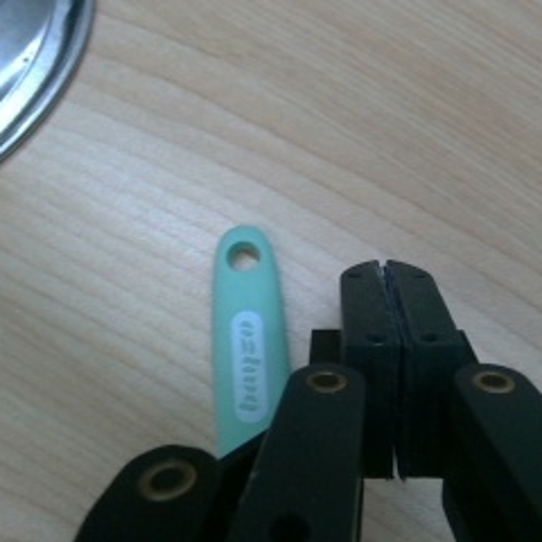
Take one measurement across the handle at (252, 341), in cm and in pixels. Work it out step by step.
Physical size ≈ 1.7 cm
Opposite edges: (213, 341), (285, 341)
Size in pixels = 285 − 213 = 72 px
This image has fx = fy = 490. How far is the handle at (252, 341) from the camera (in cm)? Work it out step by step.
Depth = focal length × physical size / size in pixels = 490 × 1.7 / 72 = 11.6 cm
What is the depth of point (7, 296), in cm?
11.7
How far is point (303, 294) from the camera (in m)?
0.12
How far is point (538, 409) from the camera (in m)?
0.06
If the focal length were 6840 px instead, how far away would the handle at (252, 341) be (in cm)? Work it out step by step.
Depth = focal length × physical size / size in pixels = 6840 × 1.7 / 72 = 161.5 cm
